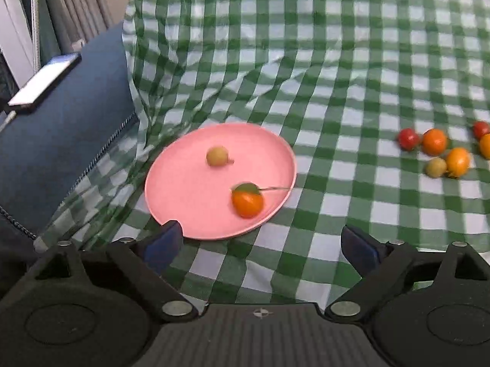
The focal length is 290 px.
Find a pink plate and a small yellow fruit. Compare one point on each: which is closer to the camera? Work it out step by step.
Pink plate: pixel (189, 191), depth ≈ 37.2 cm
Small yellow fruit: pixel (436, 169), depth ≈ 33.0 cm
Comparison: 33.0 < 37.2
Closer: small yellow fruit
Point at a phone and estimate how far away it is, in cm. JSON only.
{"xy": [43, 81], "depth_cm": 34.6}
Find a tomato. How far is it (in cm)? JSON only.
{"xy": [408, 140], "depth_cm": 37.3}
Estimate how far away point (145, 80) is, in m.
0.501
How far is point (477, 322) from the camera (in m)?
0.041
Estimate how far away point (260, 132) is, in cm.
41.6
